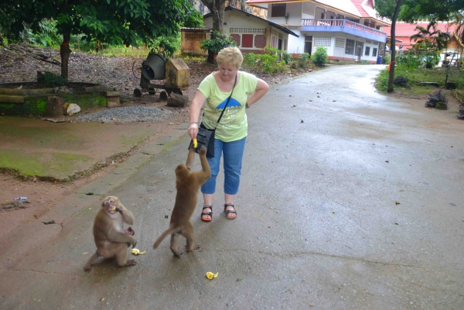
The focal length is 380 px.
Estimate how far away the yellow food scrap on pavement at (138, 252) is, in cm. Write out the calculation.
Edge pixels: (131, 249), (145, 253)
True span ~ 13.6 cm
Apparent span = sqrt((145 - 131)**2 + (253 - 249)**2) = 15 px
Depth = focal length * true span / apparent span = 380 * 13.6 / 15 = 344.5 cm
